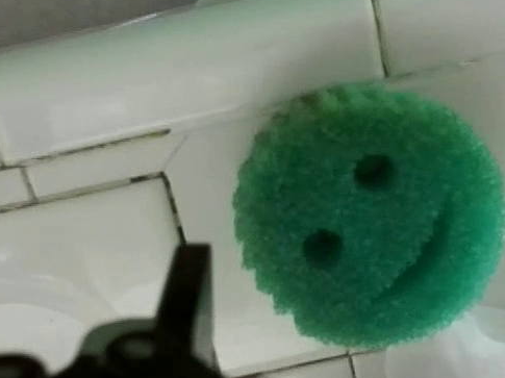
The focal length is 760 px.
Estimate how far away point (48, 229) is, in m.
0.311
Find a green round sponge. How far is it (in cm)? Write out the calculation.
Pixel: (372, 215)
Edge pixels: (370, 83), (370, 349)
Apparent size = 349 - 83 = 266 px
Real size ~ 9.8 cm
Distance = focal length * real size / apparent size = 760 * 9.8 / 266 = 28.0 cm
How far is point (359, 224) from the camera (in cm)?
27.1
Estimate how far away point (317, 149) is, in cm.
26.4
